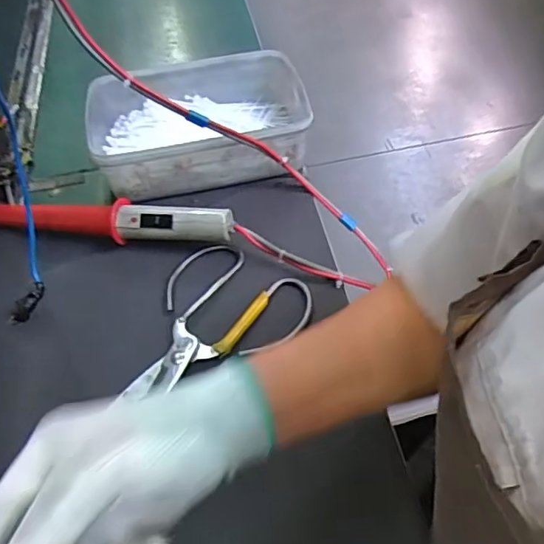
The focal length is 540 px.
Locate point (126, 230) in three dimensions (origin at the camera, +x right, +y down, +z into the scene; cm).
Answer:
(-13.6, -3.9, 51.4)

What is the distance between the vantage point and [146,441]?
269 mm

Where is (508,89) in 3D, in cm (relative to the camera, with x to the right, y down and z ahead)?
(90.8, -70.2, 203.2)

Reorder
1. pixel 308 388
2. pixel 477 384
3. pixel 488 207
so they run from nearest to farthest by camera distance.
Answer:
pixel 477 384, pixel 488 207, pixel 308 388

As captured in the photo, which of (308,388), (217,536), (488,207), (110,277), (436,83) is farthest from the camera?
(436,83)

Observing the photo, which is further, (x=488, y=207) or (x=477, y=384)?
(x=488, y=207)

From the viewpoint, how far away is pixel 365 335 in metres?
0.33

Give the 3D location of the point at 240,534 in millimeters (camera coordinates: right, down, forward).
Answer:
(-20, 168, 354)

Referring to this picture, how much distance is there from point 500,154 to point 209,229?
1.47 metres

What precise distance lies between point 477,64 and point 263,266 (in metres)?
1.85

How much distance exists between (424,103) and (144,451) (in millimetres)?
1954

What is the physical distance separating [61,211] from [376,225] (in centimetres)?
117.5

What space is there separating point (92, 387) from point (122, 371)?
0.03 m

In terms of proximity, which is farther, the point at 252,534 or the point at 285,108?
the point at 285,108

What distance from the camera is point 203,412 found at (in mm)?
287

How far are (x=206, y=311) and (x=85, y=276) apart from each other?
0.13 m

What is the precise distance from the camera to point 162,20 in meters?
0.83

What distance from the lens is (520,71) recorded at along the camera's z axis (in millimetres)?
1998

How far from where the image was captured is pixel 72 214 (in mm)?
531

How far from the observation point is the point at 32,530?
251mm

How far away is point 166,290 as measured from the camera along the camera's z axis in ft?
1.61

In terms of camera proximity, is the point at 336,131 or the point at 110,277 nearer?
the point at 110,277

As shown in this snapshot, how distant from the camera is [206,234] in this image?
0.50 m
